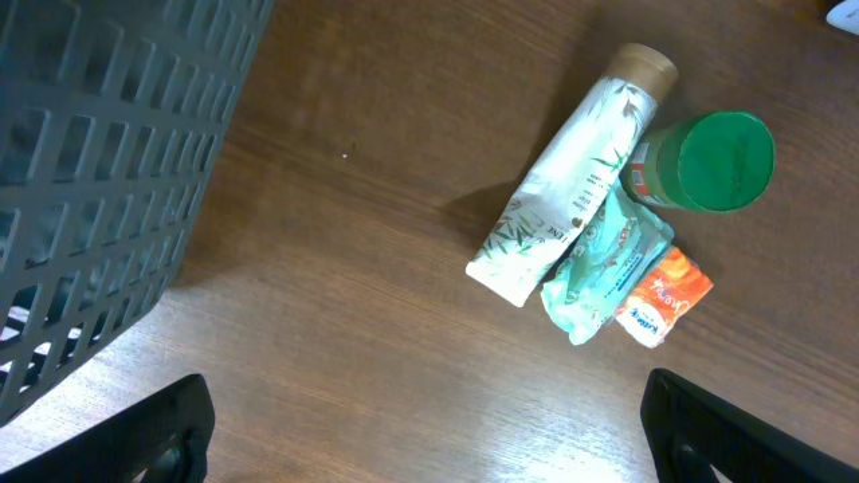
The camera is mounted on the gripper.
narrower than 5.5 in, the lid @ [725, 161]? Yes.
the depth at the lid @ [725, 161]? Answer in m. 0.280 m.
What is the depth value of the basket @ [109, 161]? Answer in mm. 189 mm.
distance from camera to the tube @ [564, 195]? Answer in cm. 32.9 cm.
